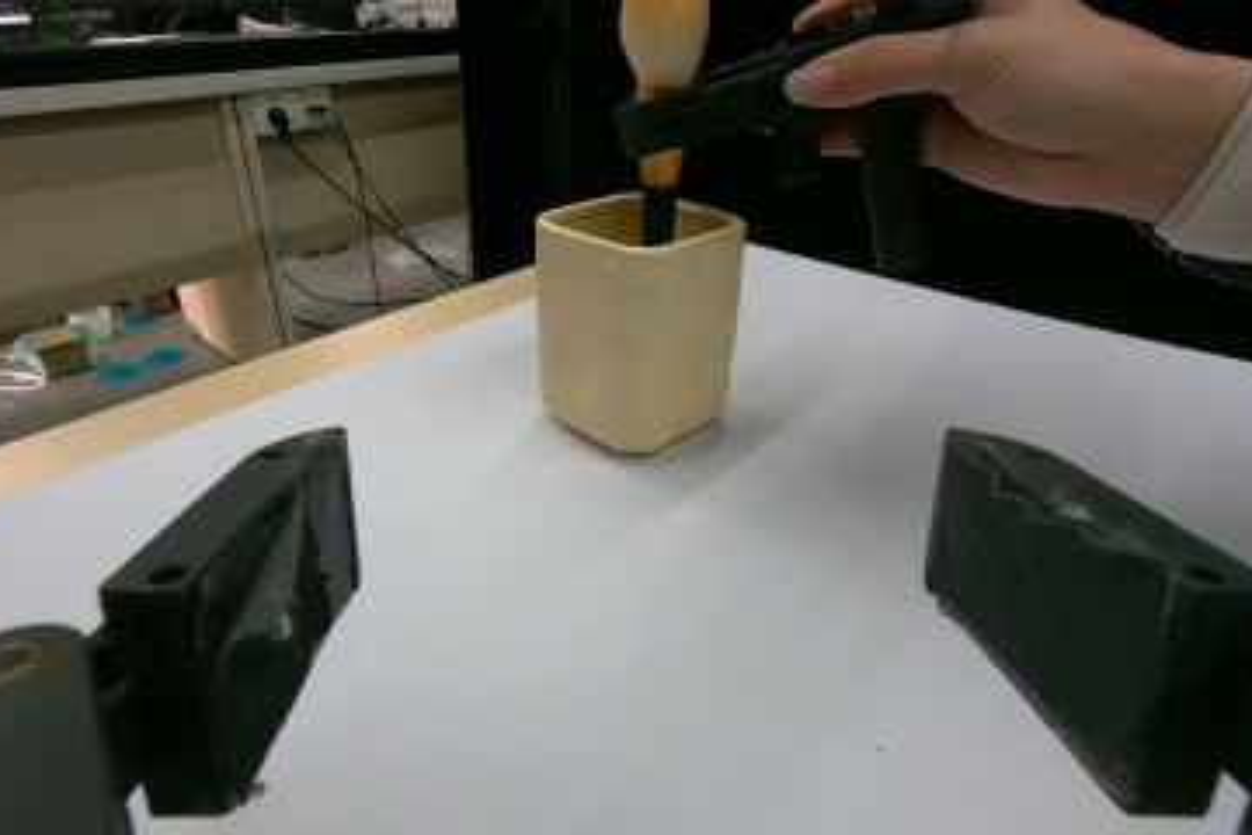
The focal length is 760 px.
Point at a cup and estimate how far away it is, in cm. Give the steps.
Location: (638, 304)
Endpoints: (620, 449), (643, 210)
Size in pixels = √((643 − 620)² + (449 − 210)²) = 240 px
Real size ≈ 11.6 cm
Depth = focal length × real size ÷ size in pixels = 760 × 11.6 ÷ 240 = 36.7 cm
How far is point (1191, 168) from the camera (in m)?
0.267
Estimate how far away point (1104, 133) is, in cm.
26.8
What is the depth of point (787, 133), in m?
0.319
